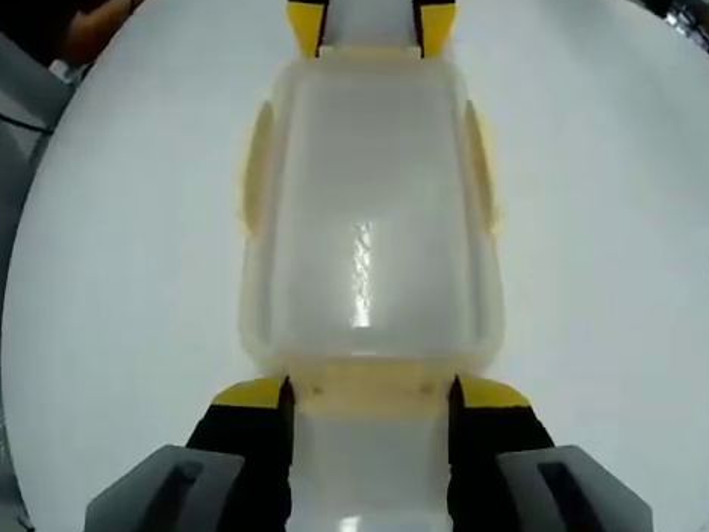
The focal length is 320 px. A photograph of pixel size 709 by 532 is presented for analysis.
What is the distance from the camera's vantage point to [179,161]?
0.159 m

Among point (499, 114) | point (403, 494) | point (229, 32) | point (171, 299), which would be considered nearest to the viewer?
point (403, 494)

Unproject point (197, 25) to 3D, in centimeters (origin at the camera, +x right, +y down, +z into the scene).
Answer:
(-14.4, -21.1, 20.0)

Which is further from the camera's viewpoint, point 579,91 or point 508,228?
point 579,91

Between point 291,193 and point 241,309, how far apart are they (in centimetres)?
5.9

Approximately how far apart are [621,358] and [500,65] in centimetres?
20.0

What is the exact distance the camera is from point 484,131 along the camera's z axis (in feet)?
0.512

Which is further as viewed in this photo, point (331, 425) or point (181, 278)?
point (181, 278)

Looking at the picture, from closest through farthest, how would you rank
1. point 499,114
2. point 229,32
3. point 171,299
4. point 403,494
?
point 403,494 → point 171,299 → point 499,114 → point 229,32

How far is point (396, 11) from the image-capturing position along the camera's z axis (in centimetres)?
19.0

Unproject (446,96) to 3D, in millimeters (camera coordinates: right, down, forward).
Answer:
(53, -97, 161)

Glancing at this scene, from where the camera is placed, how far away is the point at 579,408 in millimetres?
117

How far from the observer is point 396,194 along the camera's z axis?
0.474 feet

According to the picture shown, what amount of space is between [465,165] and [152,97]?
0.219 meters

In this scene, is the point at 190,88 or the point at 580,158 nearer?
the point at 580,158

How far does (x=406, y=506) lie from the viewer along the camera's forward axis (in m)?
0.111

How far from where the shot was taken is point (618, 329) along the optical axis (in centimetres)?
12.5

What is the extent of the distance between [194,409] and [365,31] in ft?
0.834

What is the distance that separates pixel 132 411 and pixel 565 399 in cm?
21.3

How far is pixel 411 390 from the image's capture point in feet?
0.397

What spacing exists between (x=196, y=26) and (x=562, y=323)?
34.8 cm

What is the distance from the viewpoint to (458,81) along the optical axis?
0.544 feet

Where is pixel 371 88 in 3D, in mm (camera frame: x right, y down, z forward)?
(10, -101, 163)
